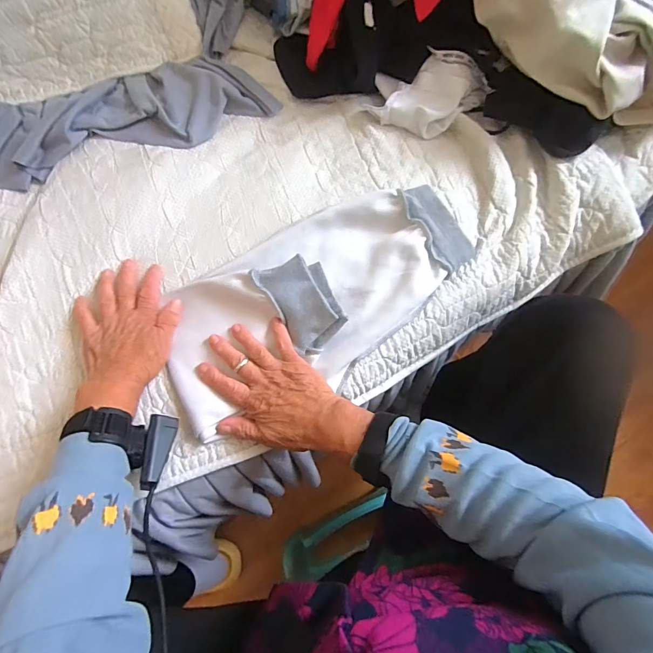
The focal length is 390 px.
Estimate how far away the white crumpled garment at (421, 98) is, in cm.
52.7
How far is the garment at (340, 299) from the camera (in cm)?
45.7
